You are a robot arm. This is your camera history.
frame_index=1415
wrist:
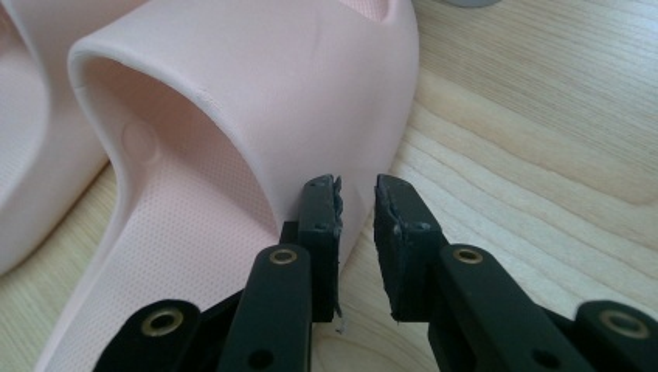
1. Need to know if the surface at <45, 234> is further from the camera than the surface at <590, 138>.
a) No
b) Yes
b
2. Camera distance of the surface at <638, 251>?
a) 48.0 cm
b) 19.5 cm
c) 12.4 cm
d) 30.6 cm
c
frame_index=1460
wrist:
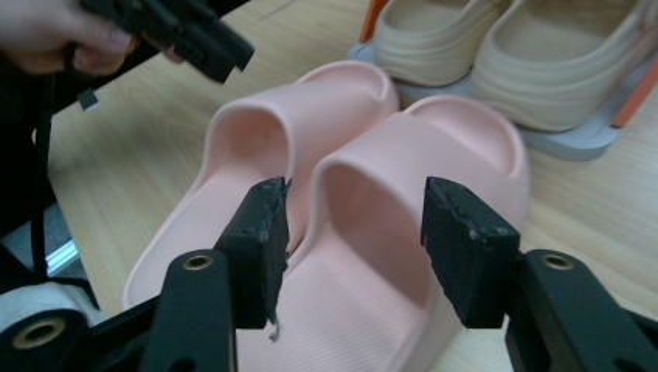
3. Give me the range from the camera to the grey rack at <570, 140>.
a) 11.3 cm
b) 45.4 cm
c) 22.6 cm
c
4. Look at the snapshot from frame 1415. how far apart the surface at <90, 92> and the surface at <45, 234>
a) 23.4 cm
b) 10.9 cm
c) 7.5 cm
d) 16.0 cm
b
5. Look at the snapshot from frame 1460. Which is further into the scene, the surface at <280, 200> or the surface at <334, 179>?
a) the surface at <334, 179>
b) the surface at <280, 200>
a
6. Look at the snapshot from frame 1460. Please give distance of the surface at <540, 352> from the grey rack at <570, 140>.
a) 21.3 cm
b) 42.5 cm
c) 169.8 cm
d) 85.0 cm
a
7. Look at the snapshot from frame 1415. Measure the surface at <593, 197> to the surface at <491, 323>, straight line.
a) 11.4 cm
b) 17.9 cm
a
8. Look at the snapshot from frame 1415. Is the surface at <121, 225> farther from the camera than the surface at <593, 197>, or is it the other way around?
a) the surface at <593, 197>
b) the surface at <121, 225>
b
